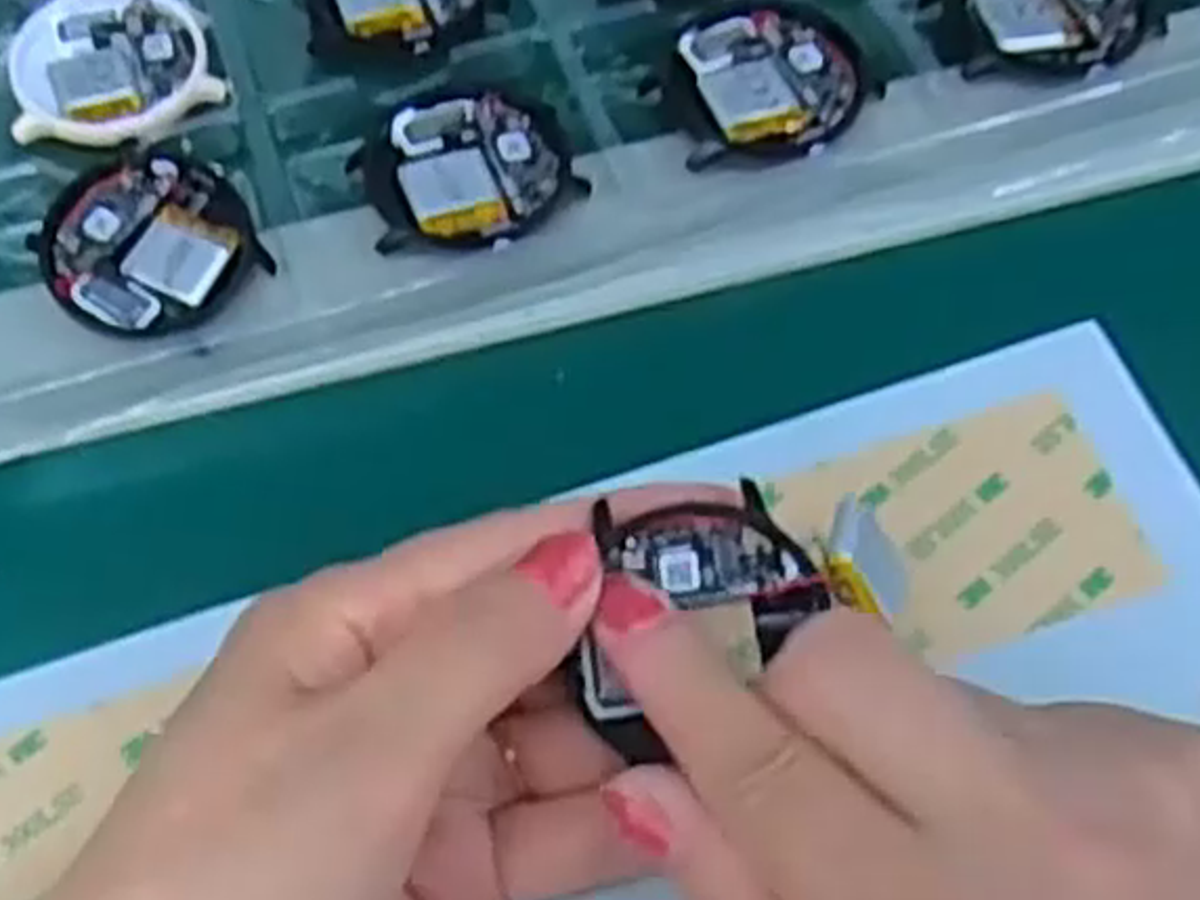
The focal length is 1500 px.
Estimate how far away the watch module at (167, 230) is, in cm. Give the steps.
Opposite edges: (57, 303), (234, 185)
Physical span ≈ 4.6 cm
Span in the image = √((234 - 57)² + (303 - 185)²) = 213 px
Distance = focal length × physical span / span in the image = 1500 × 4.6 / 213 = 32.4 cm
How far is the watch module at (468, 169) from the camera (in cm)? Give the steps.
Opposite edges: (345, 169), (575, 169)
Physical span ≈ 5.0 cm
Span in the image = 575 - 345 = 230 px
Distance = focal length × physical span / span in the image = 1500 × 5.0 / 230 = 32.6 cm
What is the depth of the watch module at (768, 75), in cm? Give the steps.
Opposite edges: (670, 86), (867, 86)
Physical span ≈ 4.4 cm
Span in the image = 867 - 670 = 197 px
Distance = focal length × physical span / span in the image = 1500 × 4.4 / 197 = 33.5 cm
